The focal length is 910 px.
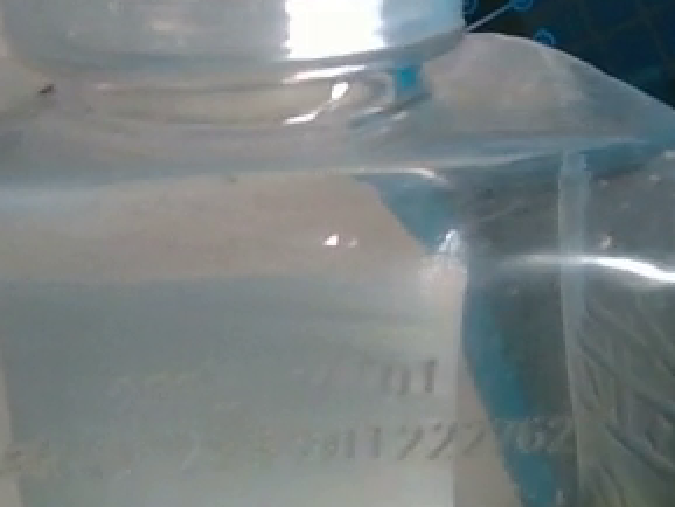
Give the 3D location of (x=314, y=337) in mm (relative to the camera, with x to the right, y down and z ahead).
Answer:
(-2, 6, 70)

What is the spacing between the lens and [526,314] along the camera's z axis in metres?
0.071

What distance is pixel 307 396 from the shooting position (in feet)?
0.230

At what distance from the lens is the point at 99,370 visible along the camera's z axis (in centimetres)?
6.8

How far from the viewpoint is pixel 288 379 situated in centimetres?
7.0

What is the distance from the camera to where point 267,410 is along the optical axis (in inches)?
2.75

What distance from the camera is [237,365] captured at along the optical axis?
0.070 m

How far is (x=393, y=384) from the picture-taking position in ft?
0.230

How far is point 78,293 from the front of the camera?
69mm

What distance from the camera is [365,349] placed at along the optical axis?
70 mm
